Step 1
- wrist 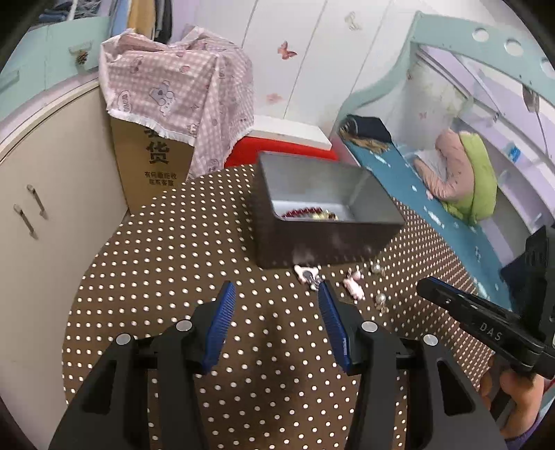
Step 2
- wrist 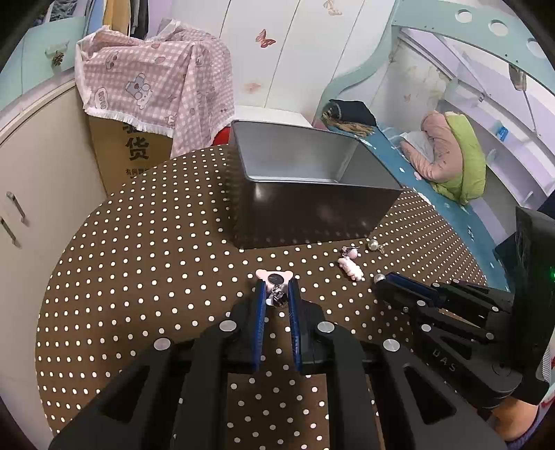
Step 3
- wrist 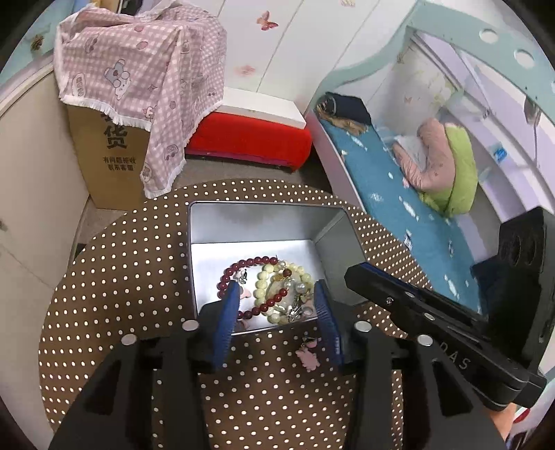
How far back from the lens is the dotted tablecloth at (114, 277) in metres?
0.150 meters
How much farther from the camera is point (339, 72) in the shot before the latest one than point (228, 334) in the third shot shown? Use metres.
1.074 meters
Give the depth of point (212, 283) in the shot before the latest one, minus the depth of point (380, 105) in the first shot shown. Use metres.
-1.154 meters
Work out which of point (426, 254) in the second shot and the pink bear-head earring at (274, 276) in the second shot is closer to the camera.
the pink bear-head earring at (274, 276) in the second shot
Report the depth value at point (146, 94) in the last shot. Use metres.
0.417 meters
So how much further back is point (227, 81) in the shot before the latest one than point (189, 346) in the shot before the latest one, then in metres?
0.902 meters
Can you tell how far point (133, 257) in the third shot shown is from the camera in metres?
0.168 meters
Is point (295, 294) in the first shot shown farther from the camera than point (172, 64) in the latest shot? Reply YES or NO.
NO
